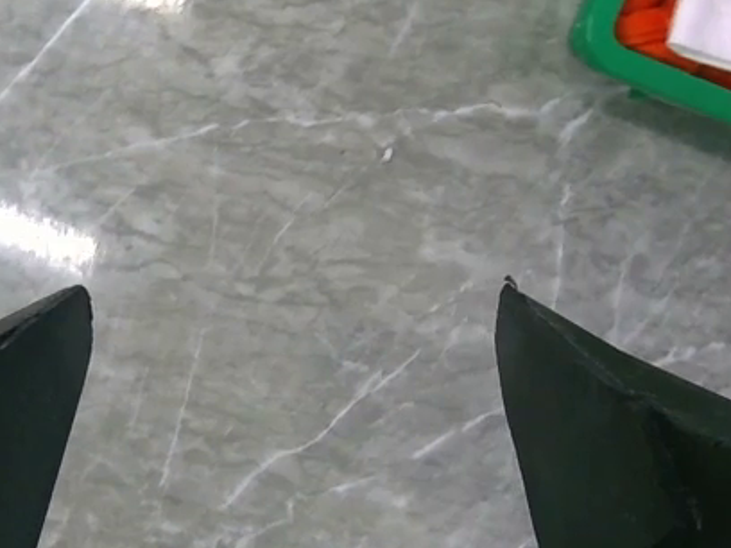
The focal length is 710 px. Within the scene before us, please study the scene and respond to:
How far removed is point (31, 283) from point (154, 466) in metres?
0.11

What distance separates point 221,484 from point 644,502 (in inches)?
12.44

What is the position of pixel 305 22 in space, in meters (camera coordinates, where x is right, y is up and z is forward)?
(-0.028, 0.119, 0.324)

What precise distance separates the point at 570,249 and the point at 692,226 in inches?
2.48

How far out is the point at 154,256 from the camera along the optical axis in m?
0.34

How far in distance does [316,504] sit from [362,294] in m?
0.12

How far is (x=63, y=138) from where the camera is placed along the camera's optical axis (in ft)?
1.07

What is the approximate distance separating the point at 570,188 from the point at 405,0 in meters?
0.12

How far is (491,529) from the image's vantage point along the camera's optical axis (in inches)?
15.35

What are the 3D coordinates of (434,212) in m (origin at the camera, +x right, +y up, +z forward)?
(0.034, 0.031, 0.350)

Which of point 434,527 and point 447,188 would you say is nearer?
point 447,188

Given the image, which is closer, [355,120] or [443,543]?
[355,120]

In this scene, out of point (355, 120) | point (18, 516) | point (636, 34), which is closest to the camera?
point (18, 516)

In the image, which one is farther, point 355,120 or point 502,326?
point 355,120

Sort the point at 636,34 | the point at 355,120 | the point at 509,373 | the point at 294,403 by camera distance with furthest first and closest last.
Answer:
the point at 294,403 → the point at 355,120 → the point at 636,34 → the point at 509,373

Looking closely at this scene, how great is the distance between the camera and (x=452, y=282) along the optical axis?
14.11 inches

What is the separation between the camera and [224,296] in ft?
1.15

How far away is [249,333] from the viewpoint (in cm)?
35.5

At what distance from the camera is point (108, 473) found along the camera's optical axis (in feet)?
1.20

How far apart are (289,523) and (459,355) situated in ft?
0.41

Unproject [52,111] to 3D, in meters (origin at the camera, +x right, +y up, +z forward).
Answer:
(-0.150, 0.077, 0.322)

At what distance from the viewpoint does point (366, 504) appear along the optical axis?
0.38 m

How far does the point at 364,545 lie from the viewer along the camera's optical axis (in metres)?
0.39
